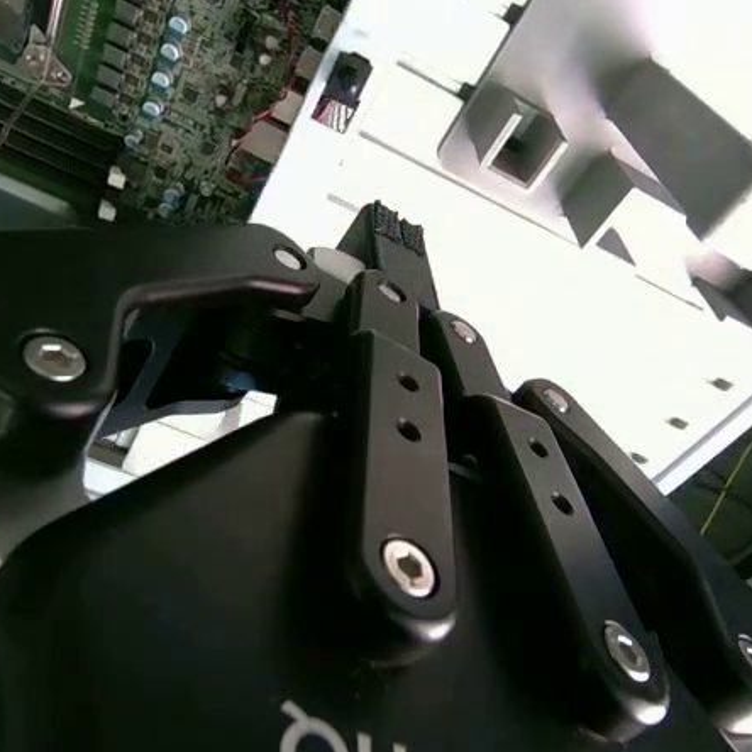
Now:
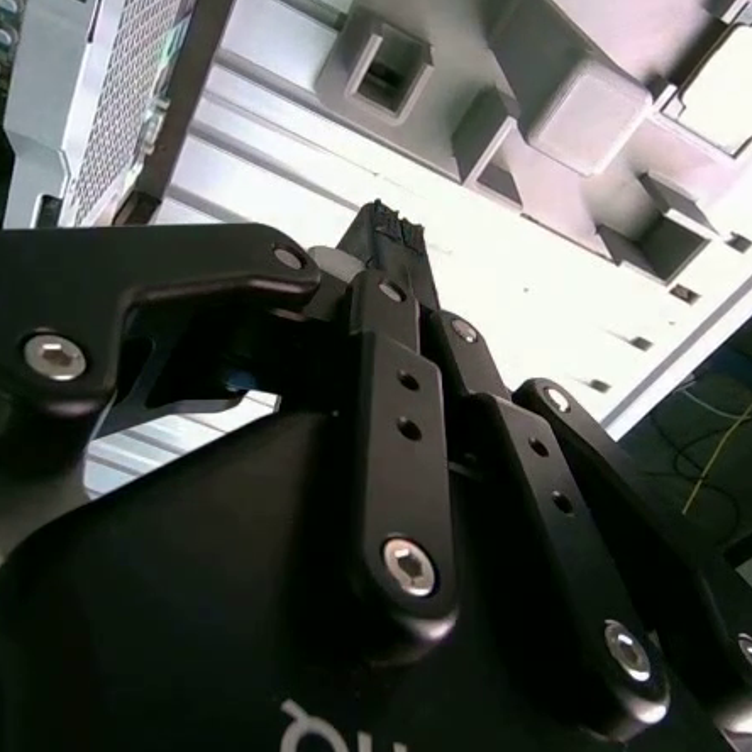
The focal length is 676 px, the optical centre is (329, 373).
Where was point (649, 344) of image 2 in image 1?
[729, 385]
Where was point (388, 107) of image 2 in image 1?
[517, 177]
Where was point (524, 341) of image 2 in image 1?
[611, 382]
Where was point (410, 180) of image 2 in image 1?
[518, 236]
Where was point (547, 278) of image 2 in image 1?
[640, 325]
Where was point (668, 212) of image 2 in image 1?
out of view
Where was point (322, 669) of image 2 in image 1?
on the gripper
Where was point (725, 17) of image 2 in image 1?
out of view
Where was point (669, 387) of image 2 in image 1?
[747, 424]
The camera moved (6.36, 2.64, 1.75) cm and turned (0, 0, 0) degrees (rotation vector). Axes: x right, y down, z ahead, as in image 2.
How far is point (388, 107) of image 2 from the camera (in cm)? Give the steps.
In image 1: (517, 177)
Lens distortion: small
Without the rotation = (517, 177) rotated by (0, 0, 0) degrees = (517, 177)
Shift in x = 517 - 388 = 129 px
Pixels from centre = 517 - 329 = 188 px
Depth = (focal length × move right - pixels from centre × move ahead) / shift = (676 × 6.36 - 188 × 1.75) / 129 = (4299.36 - 329) / 129 = 3970.36 / 129 = 30.8 cm
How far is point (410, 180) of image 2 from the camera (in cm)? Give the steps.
In image 1: (518, 236)
Lens distortion: small
Without the rotation = (518, 236) rotated by (0, 0, 0) degrees = (518, 236)
Shift in x = 518 - 410 = 108 px
Pixels from centre = 518 - 329 = 189 px
Depth = (focal length × move right - pixels from centre × move ahead) / shift = (676 × 6.36 - 189 × 1.75) / 108 = (4299.36 - 330.75) / 108 = 3968.61 / 108 = 36.7 cm
